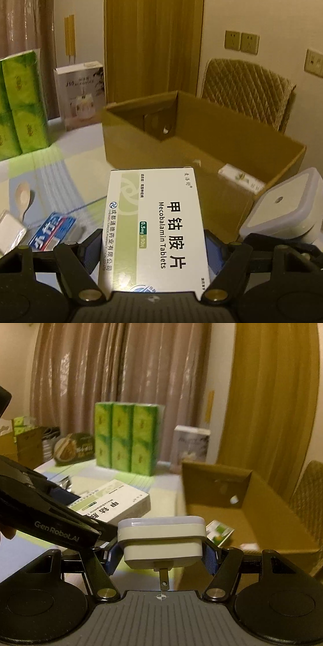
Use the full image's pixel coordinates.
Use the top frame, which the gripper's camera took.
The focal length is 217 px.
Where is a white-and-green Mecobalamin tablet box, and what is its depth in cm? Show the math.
Pixel: (154, 225)
Endpoints: (103, 231), (204, 233)
Span in pixels = √((204 − 103)² + (233 − 231)²) = 101 px
True span ≈ 6.8 cm
Distance = focal length × true span ÷ span in pixels = 217 × 6.8 ÷ 101 = 14.6 cm
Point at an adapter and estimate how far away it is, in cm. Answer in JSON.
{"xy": [284, 205], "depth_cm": 12.4}
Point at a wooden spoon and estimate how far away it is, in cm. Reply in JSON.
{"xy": [23, 196], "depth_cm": 36.5}
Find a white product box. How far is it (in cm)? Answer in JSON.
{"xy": [79, 92], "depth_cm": 54.9}
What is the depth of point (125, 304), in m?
0.058
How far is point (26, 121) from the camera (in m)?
0.456
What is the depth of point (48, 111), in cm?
133.6
